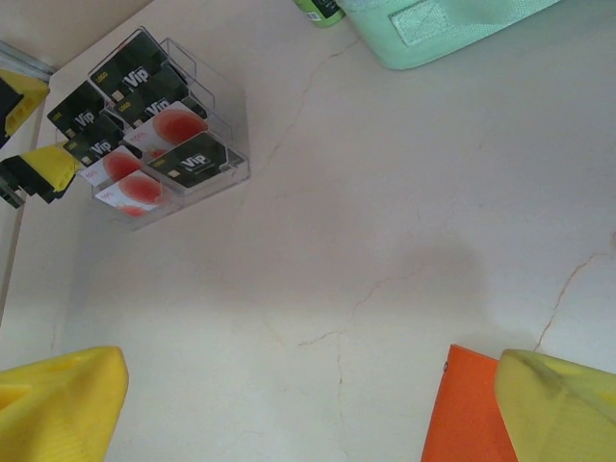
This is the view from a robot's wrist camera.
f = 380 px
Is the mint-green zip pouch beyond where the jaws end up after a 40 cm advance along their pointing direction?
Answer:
Nope.
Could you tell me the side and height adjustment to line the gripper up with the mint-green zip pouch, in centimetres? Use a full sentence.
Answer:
The planar move that aligns the end effector with the mint-green zip pouch is 6.7 cm to the right and 7.8 cm up.
